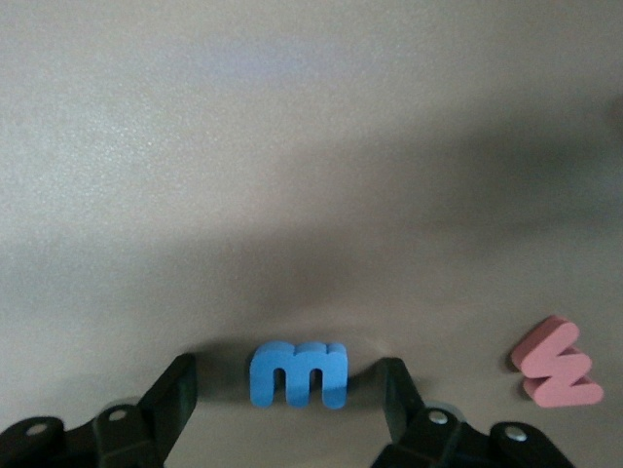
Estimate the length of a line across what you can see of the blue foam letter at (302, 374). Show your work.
Real span: about 3.7 cm
Opposite edges: (249, 373), (347, 376)
Span in pixels = sqrt((347 - 249)^2 + (376 - 373)^2) = 98 px
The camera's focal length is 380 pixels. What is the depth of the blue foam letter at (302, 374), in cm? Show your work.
Depth = focal length * real span / span in pixels = 380 * 3.7 / 98 = 14.3 cm
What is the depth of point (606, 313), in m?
0.142
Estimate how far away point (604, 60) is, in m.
0.124
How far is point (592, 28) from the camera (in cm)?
12.2
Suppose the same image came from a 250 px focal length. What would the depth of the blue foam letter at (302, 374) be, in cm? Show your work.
Depth = focal length * real span / span in pixels = 250 * 3.7 / 98 = 9.4 cm
